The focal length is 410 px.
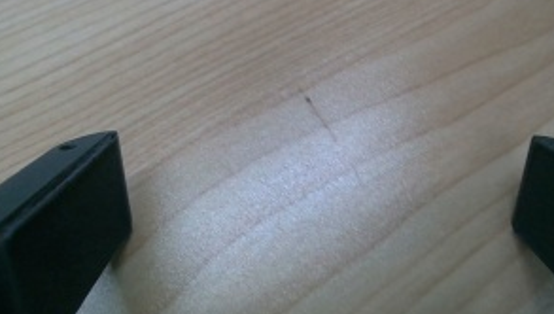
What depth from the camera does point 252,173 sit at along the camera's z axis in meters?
0.102

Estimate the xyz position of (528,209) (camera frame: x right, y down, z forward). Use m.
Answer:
(0.053, 0.011, 0.082)

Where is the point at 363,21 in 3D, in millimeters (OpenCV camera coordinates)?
(25, -39, 118)

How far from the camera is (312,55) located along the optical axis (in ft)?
0.374

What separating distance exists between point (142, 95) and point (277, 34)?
0.040 meters

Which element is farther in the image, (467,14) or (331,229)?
(467,14)

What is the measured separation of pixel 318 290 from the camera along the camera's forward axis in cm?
9.1

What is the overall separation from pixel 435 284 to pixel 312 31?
0.245 ft

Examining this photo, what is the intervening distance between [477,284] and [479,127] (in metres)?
0.040

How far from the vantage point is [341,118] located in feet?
0.350

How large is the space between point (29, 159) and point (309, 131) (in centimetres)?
7.0

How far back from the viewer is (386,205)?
98 millimetres

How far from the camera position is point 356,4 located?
12.0 centimetres

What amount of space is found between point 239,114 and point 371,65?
0.128ft

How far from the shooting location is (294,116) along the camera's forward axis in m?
0.107

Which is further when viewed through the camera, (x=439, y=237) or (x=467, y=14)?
(x=467, y=14)

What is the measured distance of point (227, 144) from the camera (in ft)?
0.344

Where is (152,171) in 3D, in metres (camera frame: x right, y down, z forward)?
(-0.031, 0.004, 0.103)

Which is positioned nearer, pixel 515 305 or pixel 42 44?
pixel 515 305

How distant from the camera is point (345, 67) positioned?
112 mm
